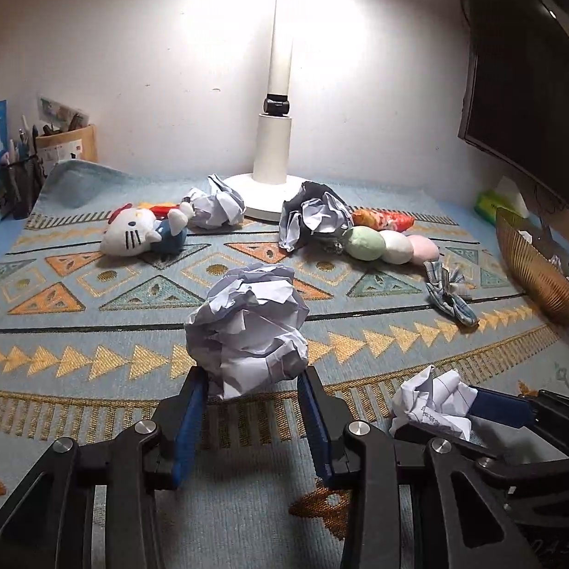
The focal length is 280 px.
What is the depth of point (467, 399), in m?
0.123
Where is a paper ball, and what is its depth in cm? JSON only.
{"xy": [249, 328], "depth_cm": 10.9}
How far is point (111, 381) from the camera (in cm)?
15.1
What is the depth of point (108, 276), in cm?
22.6
